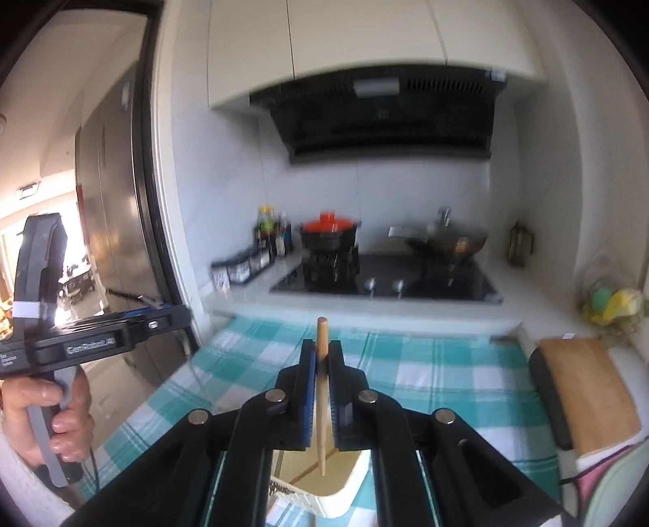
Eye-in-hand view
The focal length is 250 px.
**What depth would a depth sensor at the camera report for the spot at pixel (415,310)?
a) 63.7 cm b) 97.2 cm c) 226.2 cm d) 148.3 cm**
a

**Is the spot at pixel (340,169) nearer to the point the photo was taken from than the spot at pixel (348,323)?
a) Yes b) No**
b

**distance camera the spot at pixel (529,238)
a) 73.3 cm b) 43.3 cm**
a

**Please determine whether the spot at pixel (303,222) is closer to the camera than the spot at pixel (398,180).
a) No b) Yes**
a

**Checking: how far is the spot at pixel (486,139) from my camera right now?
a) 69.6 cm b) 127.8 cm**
a

